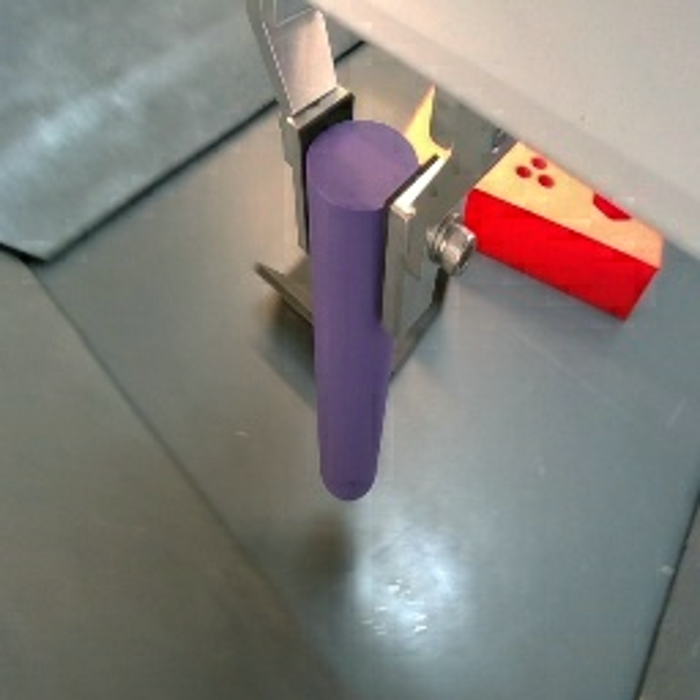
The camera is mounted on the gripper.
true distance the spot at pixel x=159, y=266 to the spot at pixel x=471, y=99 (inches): 14.5
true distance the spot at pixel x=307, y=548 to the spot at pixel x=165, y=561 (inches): 3.5
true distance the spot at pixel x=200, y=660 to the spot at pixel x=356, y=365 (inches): 5.3
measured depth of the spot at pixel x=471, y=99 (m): 0.074
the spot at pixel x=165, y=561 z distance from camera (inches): 9.1
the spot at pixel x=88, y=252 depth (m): 0.397
